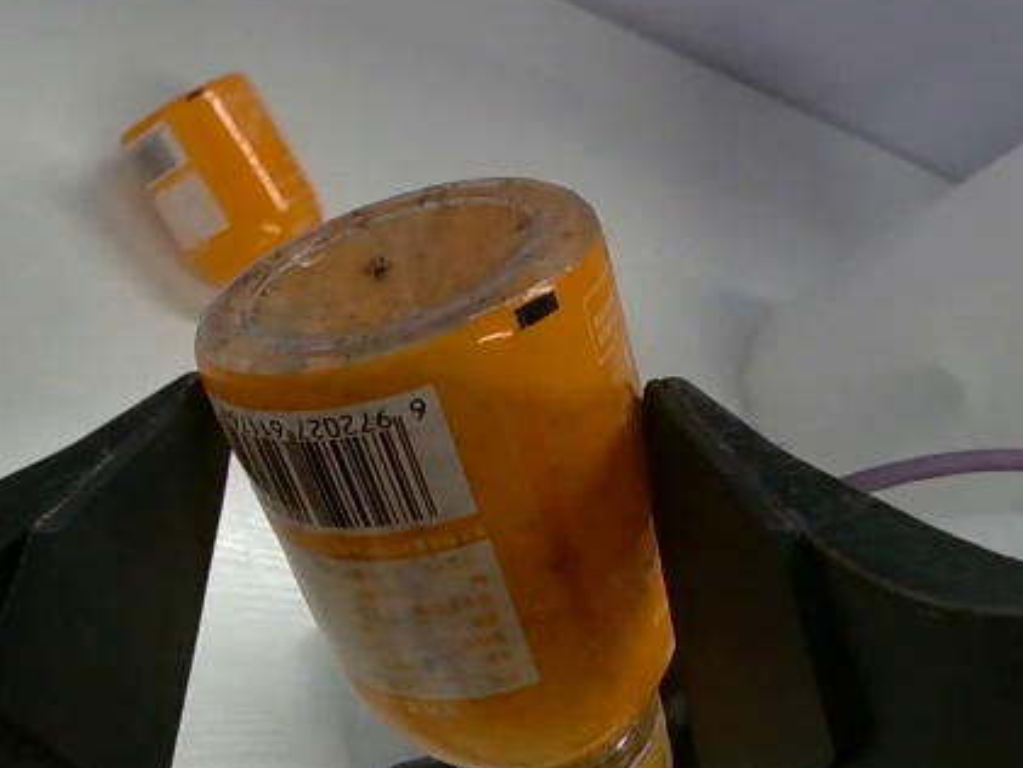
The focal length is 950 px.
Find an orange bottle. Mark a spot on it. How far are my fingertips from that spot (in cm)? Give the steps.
Where the fingertips would meet: at (436, 394), depth ≈ 14.9 cm
Orange bottle: at (421, 375), depth ≈ 11.0 cm
Forward = object depth - fingertip depth = 11.0 - 14.9 = -3.9 cm
Right of the fingertips ≈ 0.0 cm
Down from the fingertips ≈ -0.6 cm
Distance = √(forward² + right² + down²) = √((-3.9)² + 0.0² + (-0.6)²) = 3.9 cm
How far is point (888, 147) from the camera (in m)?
0.82
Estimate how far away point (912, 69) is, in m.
0.73
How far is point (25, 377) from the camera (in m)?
0.38
